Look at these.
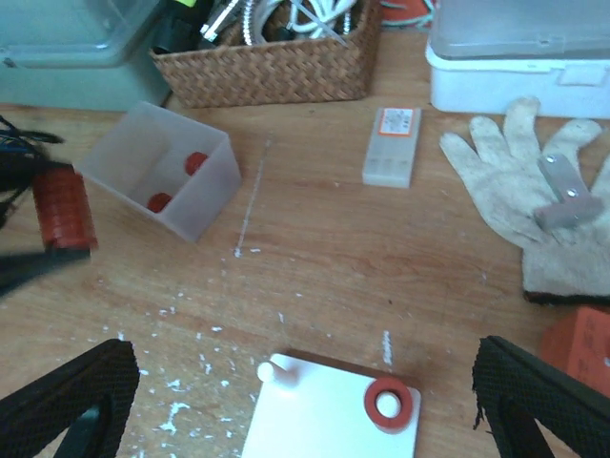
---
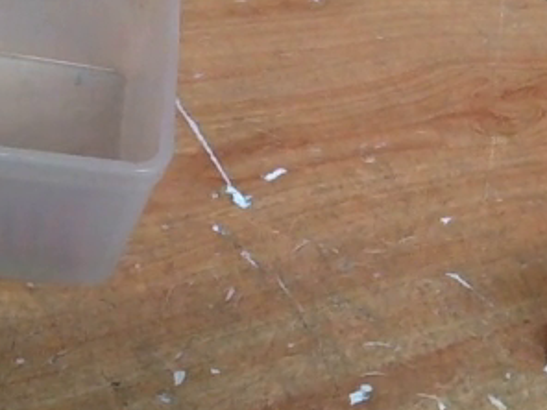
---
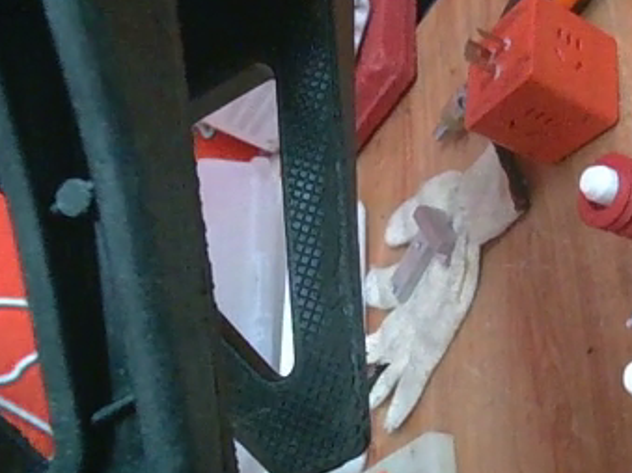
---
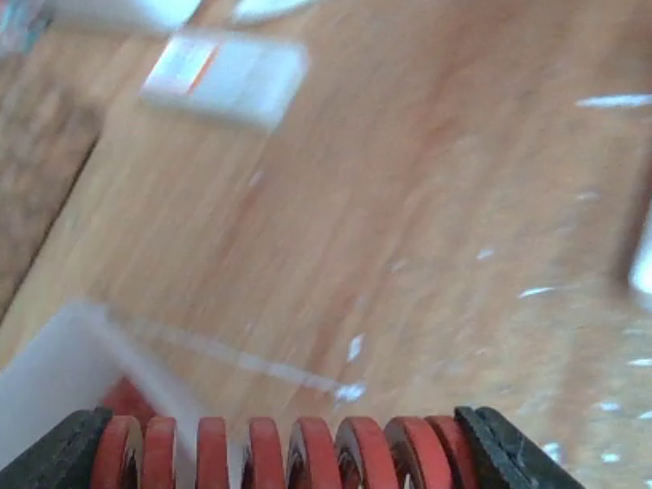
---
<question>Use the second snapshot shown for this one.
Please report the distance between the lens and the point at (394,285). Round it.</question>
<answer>10 in</answer>
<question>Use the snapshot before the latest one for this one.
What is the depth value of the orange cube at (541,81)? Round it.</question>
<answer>14 in</answer>
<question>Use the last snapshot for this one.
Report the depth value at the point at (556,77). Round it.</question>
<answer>12 in</answer>
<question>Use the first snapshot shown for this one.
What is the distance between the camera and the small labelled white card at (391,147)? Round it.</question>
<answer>15 in</answer>
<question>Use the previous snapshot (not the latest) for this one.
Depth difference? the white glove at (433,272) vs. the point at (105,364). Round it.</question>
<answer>17 in</answer>
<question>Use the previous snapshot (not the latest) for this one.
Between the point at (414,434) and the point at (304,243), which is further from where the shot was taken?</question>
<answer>the point at (414,434)</answer>
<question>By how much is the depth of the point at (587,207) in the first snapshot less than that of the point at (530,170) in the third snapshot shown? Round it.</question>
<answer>5 in</answer>
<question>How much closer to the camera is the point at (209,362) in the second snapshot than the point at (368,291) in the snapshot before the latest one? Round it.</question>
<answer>14 in</answer>
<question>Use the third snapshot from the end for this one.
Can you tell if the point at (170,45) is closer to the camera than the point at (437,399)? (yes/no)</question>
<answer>yes</answer>
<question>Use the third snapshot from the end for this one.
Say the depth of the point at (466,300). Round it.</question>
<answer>10 in</answer>
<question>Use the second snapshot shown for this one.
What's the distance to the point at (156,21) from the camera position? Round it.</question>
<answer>8 in</answer>
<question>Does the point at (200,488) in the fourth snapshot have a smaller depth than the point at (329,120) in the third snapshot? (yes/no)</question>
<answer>yes</answer>
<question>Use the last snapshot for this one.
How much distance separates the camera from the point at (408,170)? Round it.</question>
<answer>12 in</answer>
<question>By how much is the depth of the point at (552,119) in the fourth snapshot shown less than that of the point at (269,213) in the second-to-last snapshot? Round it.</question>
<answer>12 in</answer>
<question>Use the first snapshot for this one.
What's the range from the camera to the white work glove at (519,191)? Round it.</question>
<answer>13 in</answer>
